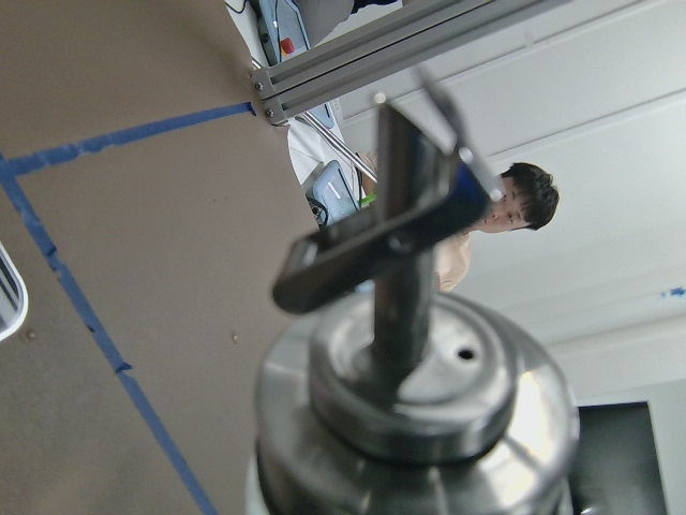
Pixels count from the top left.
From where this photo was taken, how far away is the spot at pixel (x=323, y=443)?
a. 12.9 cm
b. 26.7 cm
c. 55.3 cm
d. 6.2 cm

a

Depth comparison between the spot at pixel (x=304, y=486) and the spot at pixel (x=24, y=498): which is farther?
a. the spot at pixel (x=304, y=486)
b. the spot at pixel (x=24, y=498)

b

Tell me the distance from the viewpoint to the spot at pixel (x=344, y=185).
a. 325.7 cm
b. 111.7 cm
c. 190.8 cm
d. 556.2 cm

b

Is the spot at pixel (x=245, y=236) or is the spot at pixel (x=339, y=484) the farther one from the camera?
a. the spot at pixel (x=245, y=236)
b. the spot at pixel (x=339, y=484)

a

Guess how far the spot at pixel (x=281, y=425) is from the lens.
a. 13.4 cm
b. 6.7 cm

a

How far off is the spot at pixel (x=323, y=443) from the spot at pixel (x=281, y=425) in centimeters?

1.3 cm

